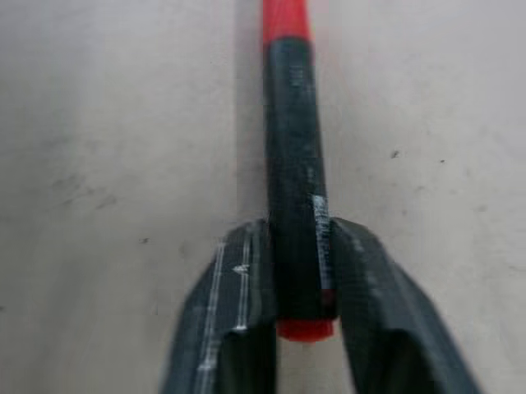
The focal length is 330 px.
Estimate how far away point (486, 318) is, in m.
0.10
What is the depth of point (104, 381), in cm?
8.5
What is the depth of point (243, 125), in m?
0.12
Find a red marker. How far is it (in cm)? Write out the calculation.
Position in the image: (292, 156)
Opposite edges: (267, 172), (323, 168)
Apparent size = sqrt((323 - 267)^2 + (172 - 168)^2) = 56 px
Actual size ≈ 1.7 cm
Depth = focal length * actual size / apparent size = 330 * 1.7 / 56 = 10.0 cm
